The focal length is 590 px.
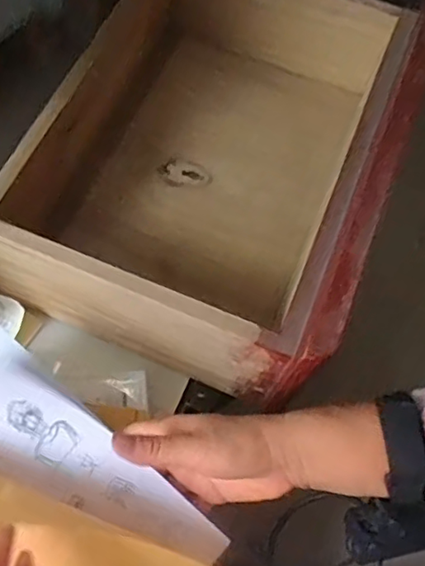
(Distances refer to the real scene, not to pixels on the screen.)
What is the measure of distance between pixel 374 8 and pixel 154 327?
1.409 ft

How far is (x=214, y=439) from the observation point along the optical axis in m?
0.391

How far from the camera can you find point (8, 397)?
0.437 m

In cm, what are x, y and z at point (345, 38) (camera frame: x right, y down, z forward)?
(14.3, -27.1, 71.1)

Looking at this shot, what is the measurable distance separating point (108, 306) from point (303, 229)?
0.269 metres

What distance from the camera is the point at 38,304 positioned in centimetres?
55.4

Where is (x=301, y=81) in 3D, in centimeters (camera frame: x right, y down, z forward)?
(10.2, -24.1, 75.6)

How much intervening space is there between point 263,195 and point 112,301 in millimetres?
275

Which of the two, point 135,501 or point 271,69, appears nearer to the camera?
point 135,501

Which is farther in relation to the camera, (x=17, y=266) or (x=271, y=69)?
(x=271, y=69)

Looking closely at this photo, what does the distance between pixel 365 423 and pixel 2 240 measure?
0.309 meters

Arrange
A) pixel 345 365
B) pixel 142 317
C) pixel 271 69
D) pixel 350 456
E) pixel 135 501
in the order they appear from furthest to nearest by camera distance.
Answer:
pixel 271 69
pixel 345 365
pixel 142 317
pixel 135 501
pixel 350 456

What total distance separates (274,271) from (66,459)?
0.302 m

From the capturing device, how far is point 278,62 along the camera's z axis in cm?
74.8

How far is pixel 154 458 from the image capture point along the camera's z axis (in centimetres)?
37.9

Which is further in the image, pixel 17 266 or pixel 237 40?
pixel 237 40

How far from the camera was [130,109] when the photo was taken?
67.1cm

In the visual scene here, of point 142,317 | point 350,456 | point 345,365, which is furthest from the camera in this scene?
point 345,365

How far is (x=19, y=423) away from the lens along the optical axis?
43.6cm

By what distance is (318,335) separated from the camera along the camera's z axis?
1.362ft

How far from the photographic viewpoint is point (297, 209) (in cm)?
69.7

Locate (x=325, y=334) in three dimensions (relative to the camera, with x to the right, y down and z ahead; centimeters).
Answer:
(7.5, 3.6, 41.7)

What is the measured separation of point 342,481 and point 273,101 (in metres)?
0.498
